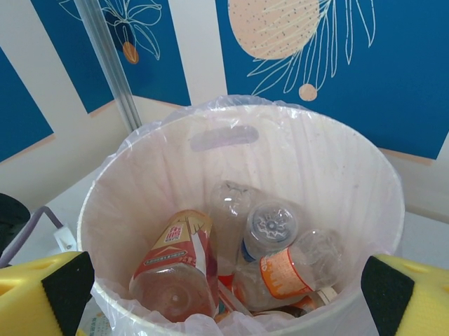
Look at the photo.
**What distance lies between the bottle at <306, 267> and the tips of the gripper, in inches?**
9.4

